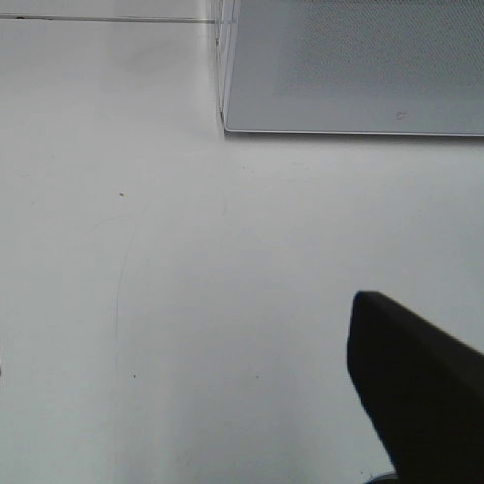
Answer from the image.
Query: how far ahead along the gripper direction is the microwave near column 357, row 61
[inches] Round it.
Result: About 15 inches.
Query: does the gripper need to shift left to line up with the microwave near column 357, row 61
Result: No.
